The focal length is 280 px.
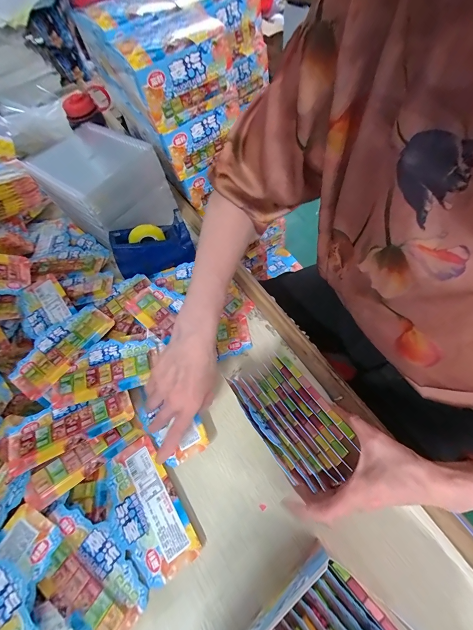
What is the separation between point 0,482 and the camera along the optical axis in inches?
13.03

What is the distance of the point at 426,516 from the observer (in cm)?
30.6

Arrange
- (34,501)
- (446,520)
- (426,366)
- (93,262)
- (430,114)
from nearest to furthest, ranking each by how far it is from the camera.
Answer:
1. (430,114)
2. (426,366)
3. (446,520)
4. (34,501)
5. (93,262)

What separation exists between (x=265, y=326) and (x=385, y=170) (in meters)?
0.270

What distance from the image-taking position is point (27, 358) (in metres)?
0.407

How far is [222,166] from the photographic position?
326 millimetres

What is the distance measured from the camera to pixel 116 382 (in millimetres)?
388

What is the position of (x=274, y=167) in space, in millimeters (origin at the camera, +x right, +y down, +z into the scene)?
(41, -157, 301)

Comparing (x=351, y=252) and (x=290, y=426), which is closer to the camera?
(x=351, y=252)

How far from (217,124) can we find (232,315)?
0.344 m

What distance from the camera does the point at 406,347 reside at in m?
0.278

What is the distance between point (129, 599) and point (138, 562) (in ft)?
0.104

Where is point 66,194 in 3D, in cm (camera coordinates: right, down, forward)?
(-26.2, -18.6, 43.6)

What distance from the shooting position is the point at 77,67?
1528 mm

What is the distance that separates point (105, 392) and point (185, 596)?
0.244 metres

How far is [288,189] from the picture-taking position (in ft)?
1.041

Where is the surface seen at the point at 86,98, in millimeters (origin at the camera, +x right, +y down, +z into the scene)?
(-276, -398, 521)

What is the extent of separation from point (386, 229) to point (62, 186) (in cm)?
45.2

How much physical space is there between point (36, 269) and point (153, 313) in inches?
10.53

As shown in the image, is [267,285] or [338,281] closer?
[338,281]

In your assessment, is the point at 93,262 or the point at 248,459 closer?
the point at 248,459

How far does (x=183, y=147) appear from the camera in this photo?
501mm

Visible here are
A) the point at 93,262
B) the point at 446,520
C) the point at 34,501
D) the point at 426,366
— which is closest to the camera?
the point at 426,366
